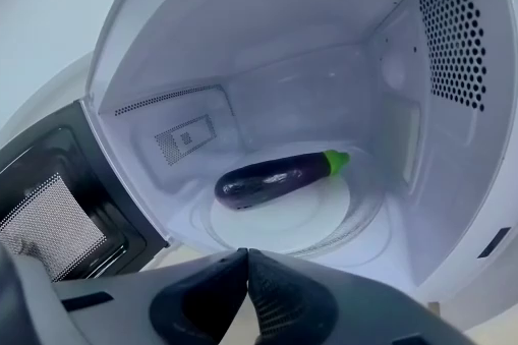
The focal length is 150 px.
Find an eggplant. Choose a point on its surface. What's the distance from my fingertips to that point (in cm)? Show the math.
Where the fingertips would meet: at (239, 246), depth ≈ 10.7 cm
Eggplant: at (252, 184), depth ≈ 15.7 cm
Forward = object depth - fingertip depth = 15.7 - 10.7 = 5.0 cm
Right of the fingertips ≈ 1.1 cm
Down from the fingertips ≈ -4.2 cm
Straight-line distance = √(forward² + right² + down²) = √(5.0² + 1.1² + (-4.2)²) = 6.6 cm
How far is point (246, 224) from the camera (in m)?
0.188
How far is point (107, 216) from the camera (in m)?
0.161
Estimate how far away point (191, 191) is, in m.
0.258
